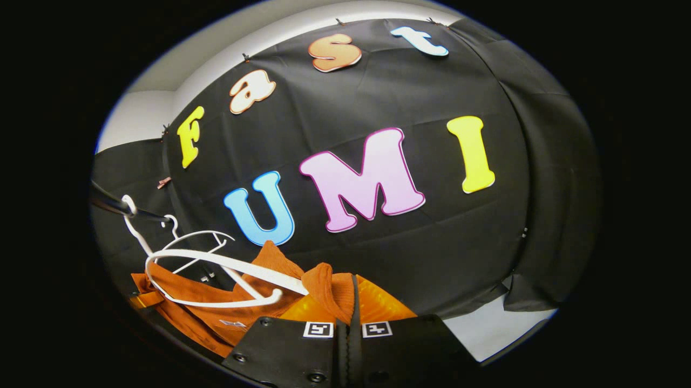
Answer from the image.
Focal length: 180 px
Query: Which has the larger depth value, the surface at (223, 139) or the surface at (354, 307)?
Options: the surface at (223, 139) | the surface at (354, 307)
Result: the surface at (223, 139)
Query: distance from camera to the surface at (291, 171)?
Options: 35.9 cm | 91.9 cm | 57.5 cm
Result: 57.5 cm
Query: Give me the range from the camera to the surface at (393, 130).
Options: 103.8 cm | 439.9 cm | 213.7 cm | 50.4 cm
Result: 50.4 cm
